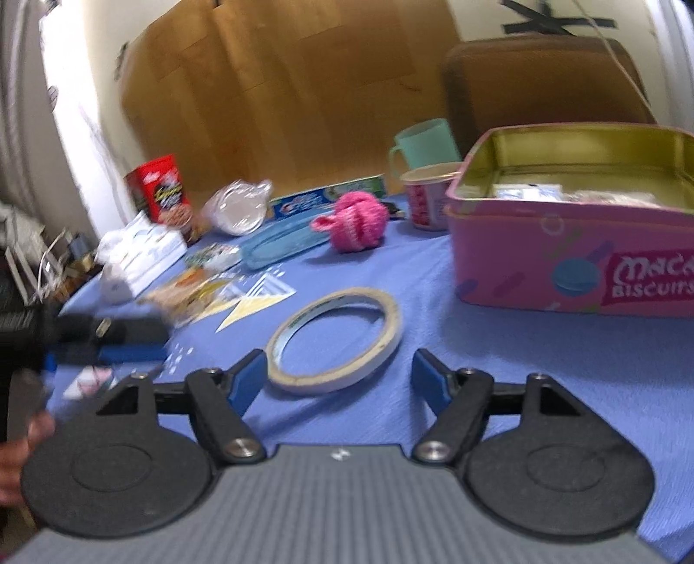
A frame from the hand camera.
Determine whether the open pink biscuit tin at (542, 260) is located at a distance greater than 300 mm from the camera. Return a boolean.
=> False
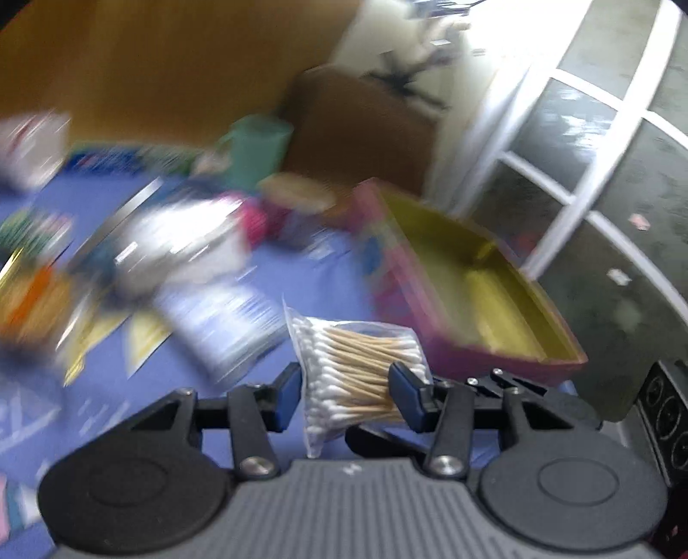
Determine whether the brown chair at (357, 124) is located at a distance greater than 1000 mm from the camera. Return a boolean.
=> False
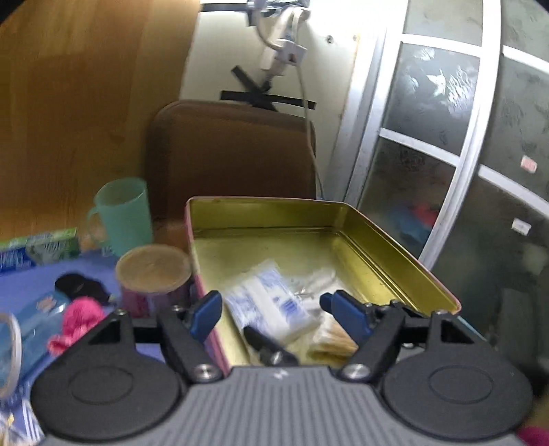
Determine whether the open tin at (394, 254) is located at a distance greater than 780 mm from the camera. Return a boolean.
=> False
